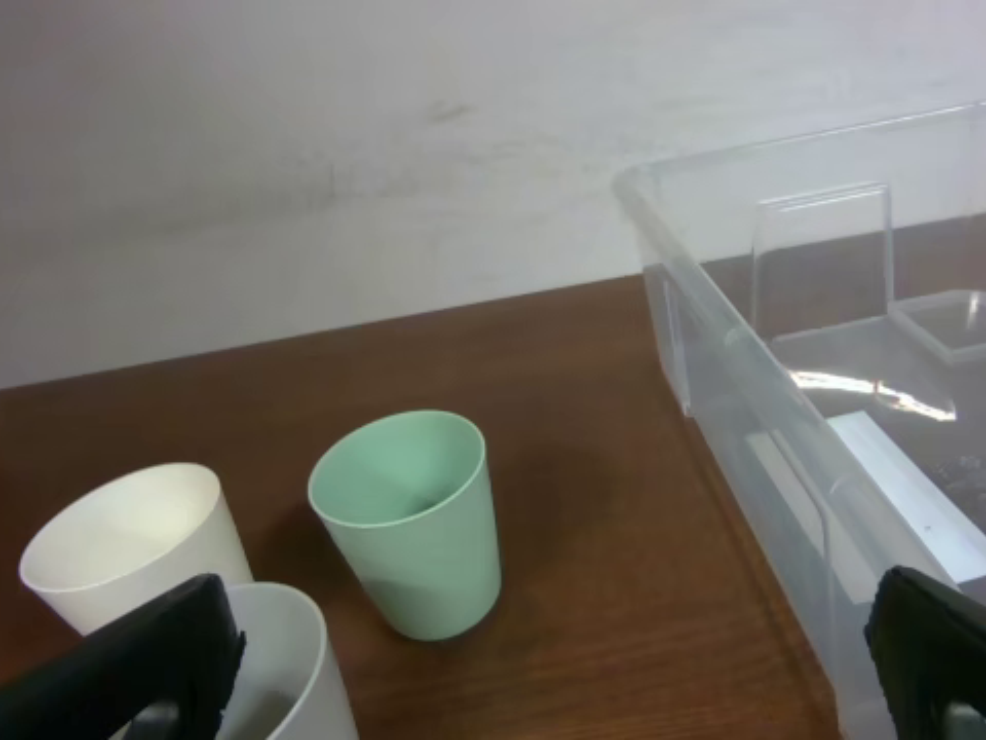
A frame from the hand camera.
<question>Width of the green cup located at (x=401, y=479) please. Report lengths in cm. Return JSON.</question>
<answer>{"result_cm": 6.6}</answer>
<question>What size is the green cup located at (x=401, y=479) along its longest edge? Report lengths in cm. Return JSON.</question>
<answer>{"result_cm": 10.3}</answer>
